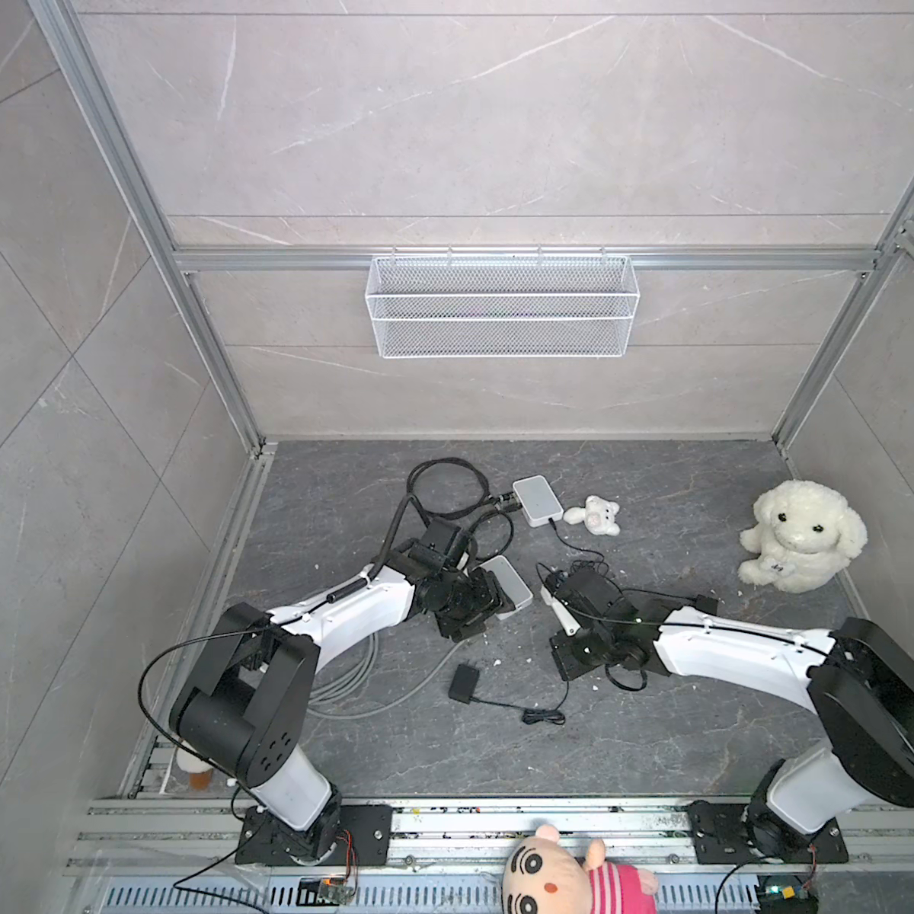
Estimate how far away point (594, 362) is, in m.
1.118
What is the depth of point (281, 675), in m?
0.455
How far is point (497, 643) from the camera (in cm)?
93.0
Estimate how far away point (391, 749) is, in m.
0.825
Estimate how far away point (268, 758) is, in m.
0.466
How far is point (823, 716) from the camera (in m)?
0.463
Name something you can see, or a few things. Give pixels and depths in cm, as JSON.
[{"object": "grey cable bundle", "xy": [375, 646], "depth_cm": 91.3}, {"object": "large coiled black cable", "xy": [429, 463], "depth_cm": 117.3}, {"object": "small white plush toy", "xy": [597, 515], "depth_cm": 105.2}, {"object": "large white plush dog", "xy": [802, 538], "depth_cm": 86.9}, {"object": "white wire mesh basket", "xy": [544, 312], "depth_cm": 96.2}, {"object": "pink striped cartoon doll", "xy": [549, 870], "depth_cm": 65.9}]
